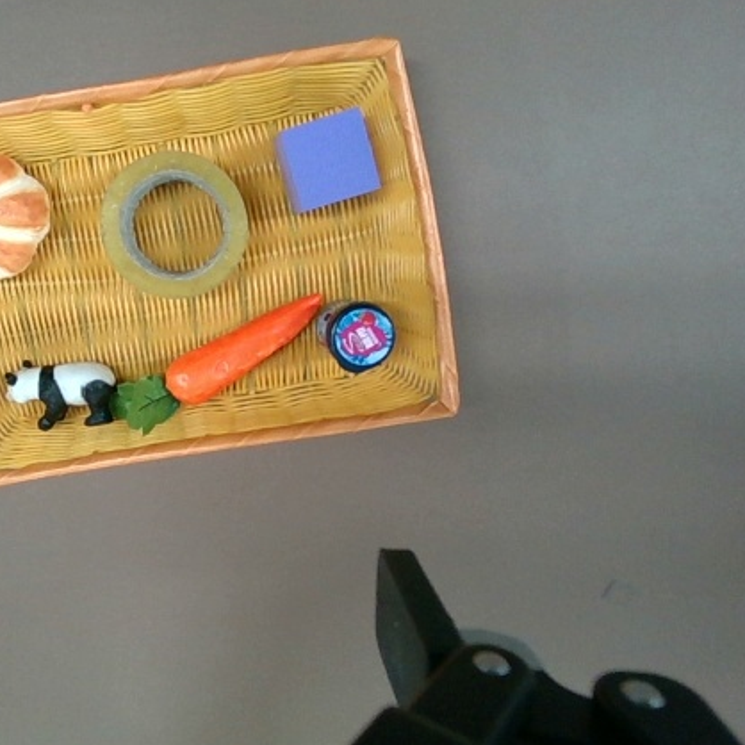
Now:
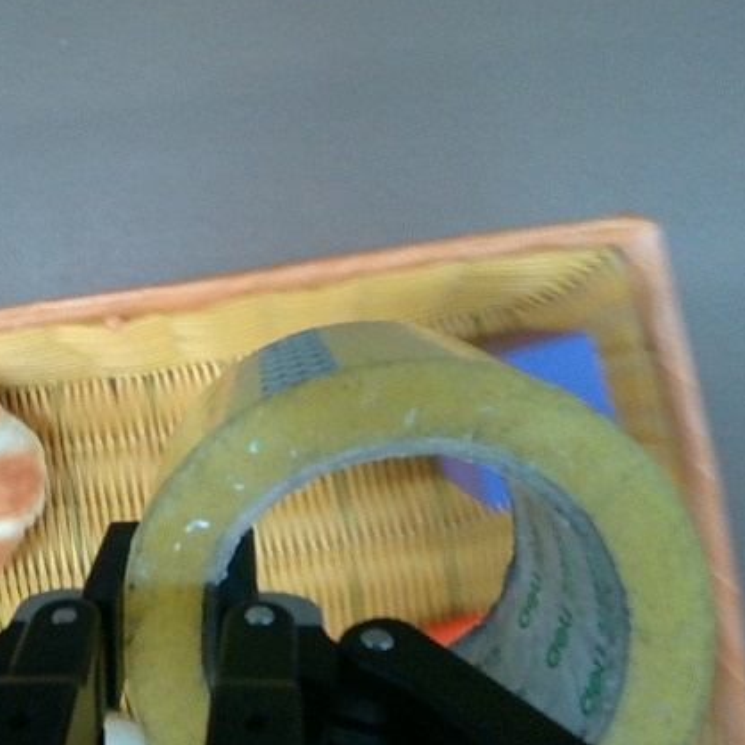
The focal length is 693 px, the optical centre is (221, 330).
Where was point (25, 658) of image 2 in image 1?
on the gripper
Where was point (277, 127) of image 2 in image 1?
out of view
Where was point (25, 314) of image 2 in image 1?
[35, 102]
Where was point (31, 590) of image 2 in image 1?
[43, 290]
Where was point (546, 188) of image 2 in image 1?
[361, 31]
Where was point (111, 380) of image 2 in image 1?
[89, 157]
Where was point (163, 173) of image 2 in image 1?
[118, 26]
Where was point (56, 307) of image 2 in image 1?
[52, 97]
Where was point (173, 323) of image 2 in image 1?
[122, 110]
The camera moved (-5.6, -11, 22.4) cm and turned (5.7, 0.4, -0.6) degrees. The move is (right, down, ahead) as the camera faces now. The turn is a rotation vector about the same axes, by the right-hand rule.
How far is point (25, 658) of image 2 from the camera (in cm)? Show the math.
Same point in image 1: it moves with the camera, so can't triangulate
Estimated depth ≈ 10.5 cm
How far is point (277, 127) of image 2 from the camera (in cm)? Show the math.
Same point in image 1: out of view, so can't triangulate
Estimated depth ≈ 35.0 cm
